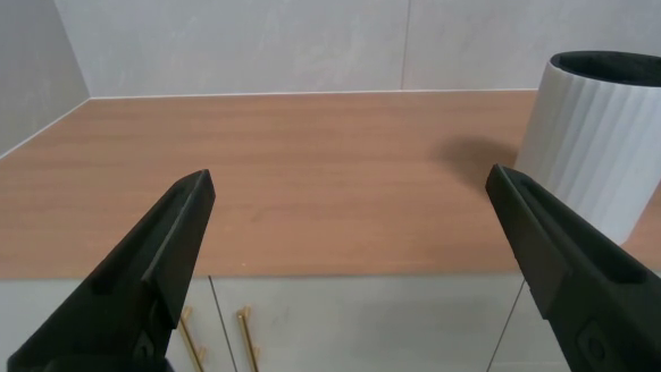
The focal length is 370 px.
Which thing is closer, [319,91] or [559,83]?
[559,83]

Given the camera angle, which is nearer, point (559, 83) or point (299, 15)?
point (559, 83)

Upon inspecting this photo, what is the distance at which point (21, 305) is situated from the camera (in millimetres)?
452

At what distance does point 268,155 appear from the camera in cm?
65.3

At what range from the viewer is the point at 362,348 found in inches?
21.37

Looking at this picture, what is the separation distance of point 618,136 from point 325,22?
638 mm

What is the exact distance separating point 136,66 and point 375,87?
0.573m

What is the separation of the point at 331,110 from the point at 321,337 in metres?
0.488

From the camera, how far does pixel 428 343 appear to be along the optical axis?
54.2cm

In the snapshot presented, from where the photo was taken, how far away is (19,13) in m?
0.706

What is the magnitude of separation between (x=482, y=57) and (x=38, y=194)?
37.12 inches

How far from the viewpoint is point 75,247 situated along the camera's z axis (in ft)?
1.499

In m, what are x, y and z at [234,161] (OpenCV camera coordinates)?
(-0.166, -0.042, 0.634)

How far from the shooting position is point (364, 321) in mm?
500

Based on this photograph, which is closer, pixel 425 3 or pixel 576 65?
pixel 576 65

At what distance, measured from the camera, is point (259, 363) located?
1.836 ft

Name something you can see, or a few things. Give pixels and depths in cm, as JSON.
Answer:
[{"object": "holder", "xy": [604, 135], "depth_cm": 38.0}]

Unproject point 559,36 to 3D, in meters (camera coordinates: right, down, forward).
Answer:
(0.541, -0.354, 0.886)
